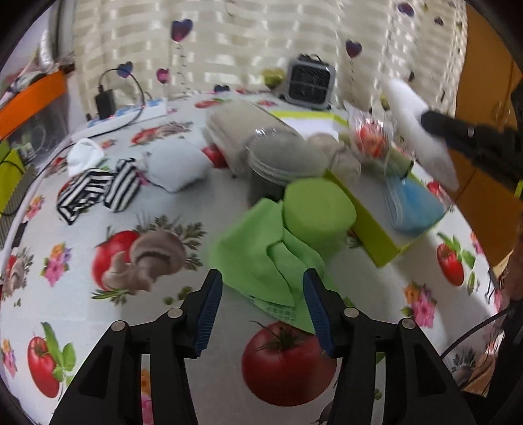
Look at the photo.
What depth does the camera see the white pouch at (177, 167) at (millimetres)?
Looks like 184 millimetres.
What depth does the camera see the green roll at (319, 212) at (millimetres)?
Looks like 123 millimetres.
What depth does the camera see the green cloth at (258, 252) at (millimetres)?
Looks like 136 millimetres.
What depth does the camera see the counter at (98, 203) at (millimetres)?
Looks like 186 millimetres.
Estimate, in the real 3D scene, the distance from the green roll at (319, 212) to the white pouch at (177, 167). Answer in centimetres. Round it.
Best guess: 14 centimetres.
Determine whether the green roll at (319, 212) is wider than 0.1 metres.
No.
